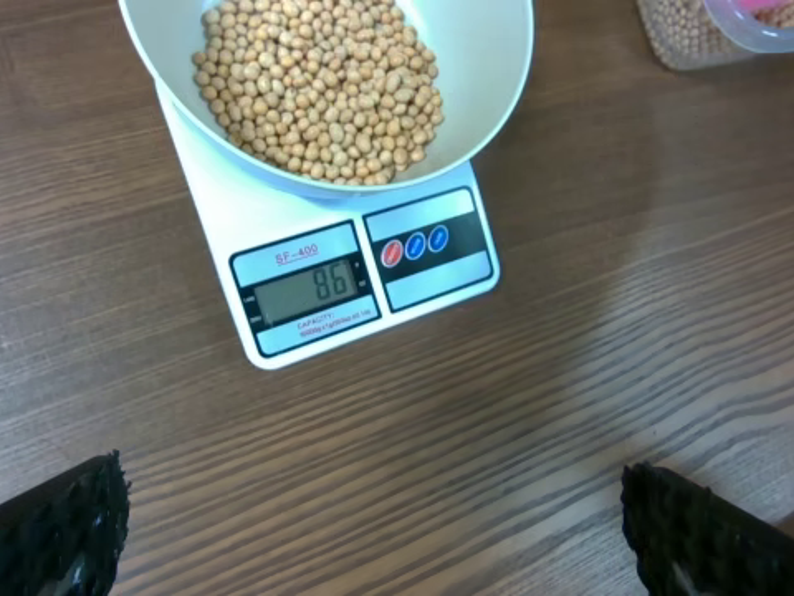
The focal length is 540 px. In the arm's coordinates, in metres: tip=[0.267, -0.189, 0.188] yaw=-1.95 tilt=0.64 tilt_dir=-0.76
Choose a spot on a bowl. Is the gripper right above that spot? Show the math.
Bowl: pixel (477, 32)
Spot straight below the gripper: (287, 408)
Gap right in the picture ~ 0.080 m
Gap up in the picture ~ 0.186 m
Picture right, in the arm's axes = (cos(yaw), sin(yaw)) = (cos(-1.95), sin(-1.95)) = (-0.370, -0.929)
Picture up, in the arm's axes = (-sin(yaw), cos(yaw)) = (0.929, -0.370)
Move = gap right * picture right + gap up * picture up = 0.080 * (-0.370, -0.929) + 0.186 * (0.929, -0.370) = (0.143, -0.143) m
Goal = tip + move = (0.267, -0.189) + (0.143, -0.143) = (0.410, -0.332) m
Length of the move = sqrt(0.143**2 + (-0.143)**2) = 0.202 m
Lined up (within 0.02 m)? 0.202 >= 0.02, so no
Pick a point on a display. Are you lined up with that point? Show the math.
Display: pixel (318, 287)
Spot straight below the gripper: (287, 408)
Gap right in the picture ~ 0.013 m
Gap up in the picture ~ 0.063 m
Picture right, in the arm's axes = (cos(yaw), sin(yaw)) = (cos(-1.95), sin(-1.95)) = (-0.370, -0.929)
Picture up, in the arm's axes = (-sin(yaw), cos(yaw)) = (0.929, -0.370)
Move = gap right * picture right + gap up * picture up = 0.013 * (-0.370, -0.929) + 0.063 * (0.929, -0.370) = (0.054, -0.035) m
Goal = tip + move = (0.267, -0.189) + (0.054, -0.035) = (0.321, -0.224) m
Length of the move = sqrt(0.054**2 + (-0.035)**2) = 0.064 m
Lined up (within 0.02 m)? 0.064 >= 0.02, so no
